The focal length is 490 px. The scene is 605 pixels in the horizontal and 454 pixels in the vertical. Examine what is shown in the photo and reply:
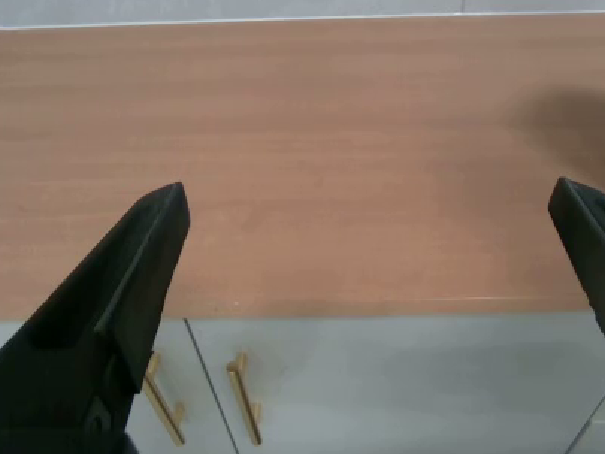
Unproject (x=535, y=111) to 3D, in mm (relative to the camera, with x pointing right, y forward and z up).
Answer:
(273, 550, 136)

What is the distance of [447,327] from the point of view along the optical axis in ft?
1.245

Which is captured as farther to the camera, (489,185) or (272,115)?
(272,115)

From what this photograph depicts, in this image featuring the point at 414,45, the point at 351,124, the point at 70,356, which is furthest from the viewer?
the point at 414,45

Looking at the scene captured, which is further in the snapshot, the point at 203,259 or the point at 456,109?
the point at 456,109

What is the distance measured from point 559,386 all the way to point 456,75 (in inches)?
15.64

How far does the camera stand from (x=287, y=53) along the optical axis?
0.704 m

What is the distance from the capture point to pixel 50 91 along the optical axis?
2.117ft

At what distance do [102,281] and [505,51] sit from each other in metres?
0.722

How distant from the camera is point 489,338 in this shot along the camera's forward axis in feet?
1.286

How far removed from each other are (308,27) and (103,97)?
13.37 inches

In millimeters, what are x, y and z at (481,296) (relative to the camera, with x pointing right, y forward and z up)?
(134, 355, -52)

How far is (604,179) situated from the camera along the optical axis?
448mm

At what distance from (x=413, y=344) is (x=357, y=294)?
2.99 inches

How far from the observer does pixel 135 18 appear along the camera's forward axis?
0.814 m

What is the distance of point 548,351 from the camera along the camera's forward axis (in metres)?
0.409

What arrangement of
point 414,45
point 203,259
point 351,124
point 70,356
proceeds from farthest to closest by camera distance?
point 414,45
point 351,124
point 203,259
point 70,356

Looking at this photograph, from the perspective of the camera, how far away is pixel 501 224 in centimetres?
41.0

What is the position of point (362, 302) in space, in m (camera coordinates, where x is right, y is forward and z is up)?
(0.044, 0.359, -0.055)

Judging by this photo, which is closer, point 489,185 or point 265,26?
point 489,185

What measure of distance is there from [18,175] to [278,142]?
0.263 meters

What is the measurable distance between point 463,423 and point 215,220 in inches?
13.69

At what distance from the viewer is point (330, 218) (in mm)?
429
